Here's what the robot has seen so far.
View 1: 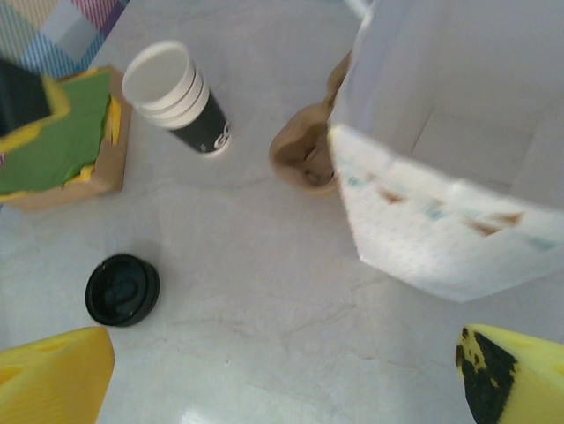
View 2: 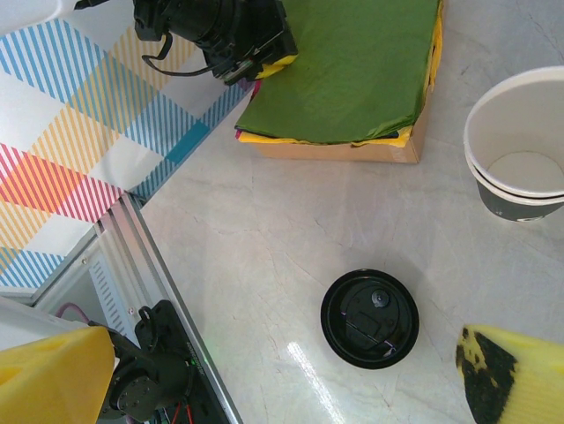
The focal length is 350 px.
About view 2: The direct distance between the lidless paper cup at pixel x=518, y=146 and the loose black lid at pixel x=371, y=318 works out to 20.5 centimetres.
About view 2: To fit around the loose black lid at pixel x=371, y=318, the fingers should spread 9.0 centimetres.
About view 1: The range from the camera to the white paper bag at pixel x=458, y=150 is 39.9 centimetres.
